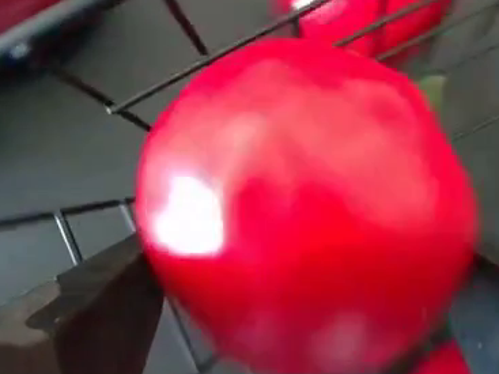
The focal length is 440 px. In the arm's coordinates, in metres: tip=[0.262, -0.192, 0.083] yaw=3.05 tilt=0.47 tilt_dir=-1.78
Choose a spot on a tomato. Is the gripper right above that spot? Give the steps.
Tomato: pixel (305, 200)
Where the gripper would land: (300, 241)
Error right in the image ≈ -0.005 m
Error up in the image ≈ 0.009 m
Image right, in the arm's axes = (cos(yaw), sin(yaw)) = (cos(3.05), sin(3.05)) = (-0.996, 0.091)
Image up, in the arm's axes = (-sin(yaw), cos(yaw)) = (-0.091, -0.996)
Move = error right · image right + error up · image up = -0.005 · (-0.996, 0.091) + 0.009 · (-0.091, -0.996) = (0.004, -0.009) m
Goal = tip + move = (0.262, -0.192) + (0.004, -0.009) = (0.266, -0.201) m
Distance to move = √(0.004² + (-0.009)²) = 0.010 m
Lined up (within 0.02 m)? 0.010 < 0.02, so yes
